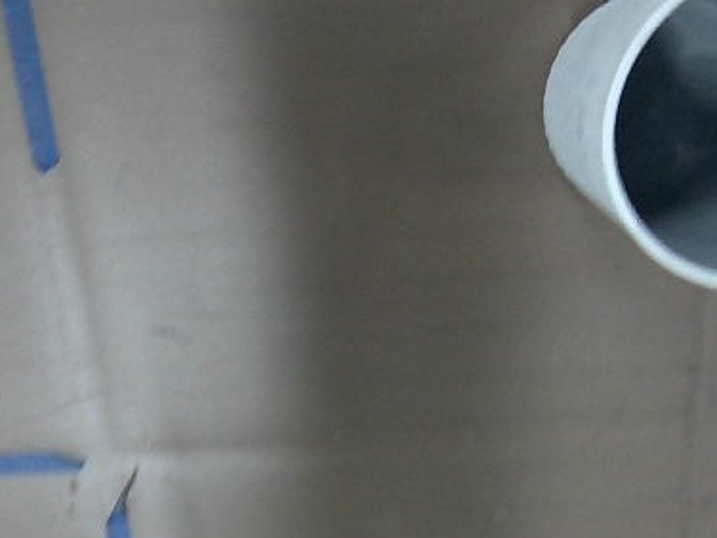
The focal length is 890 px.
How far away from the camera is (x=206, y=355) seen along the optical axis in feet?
1.15

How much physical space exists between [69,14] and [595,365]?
0.23 meters

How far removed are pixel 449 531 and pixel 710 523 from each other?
110 mm

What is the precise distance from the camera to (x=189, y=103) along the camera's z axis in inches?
12.74

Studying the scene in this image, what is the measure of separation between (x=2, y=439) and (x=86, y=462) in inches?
1.37

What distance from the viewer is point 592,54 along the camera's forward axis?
10.39 inches

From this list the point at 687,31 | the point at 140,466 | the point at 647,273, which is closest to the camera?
the point at 687,31

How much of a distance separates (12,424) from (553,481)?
22.3 centimetres

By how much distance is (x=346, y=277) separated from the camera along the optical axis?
0.34m

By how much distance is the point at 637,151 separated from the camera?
32.3 cm

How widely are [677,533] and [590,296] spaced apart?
11.5 centimetres

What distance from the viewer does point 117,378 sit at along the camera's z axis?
1.164ft

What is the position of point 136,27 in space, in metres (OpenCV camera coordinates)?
(-0.077, -0.084, 0.316)

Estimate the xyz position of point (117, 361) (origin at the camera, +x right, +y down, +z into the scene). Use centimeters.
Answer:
(-9.5, 3.7, 35.3)

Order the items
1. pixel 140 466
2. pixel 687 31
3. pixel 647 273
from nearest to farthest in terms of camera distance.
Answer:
pixel 687 31
pixel 647 273
pixel 140 466

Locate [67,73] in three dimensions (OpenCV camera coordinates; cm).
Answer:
(-10.3, -6.9, 32.1)

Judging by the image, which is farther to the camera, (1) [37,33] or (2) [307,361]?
(2) [307,361]

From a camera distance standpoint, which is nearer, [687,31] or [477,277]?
[687,31]

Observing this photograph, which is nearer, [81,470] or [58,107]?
[58,107]

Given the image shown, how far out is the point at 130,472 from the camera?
1.202 feet

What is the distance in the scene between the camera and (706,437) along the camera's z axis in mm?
356

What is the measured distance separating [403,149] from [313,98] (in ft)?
0.12

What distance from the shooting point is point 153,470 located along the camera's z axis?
36.6 centimetres
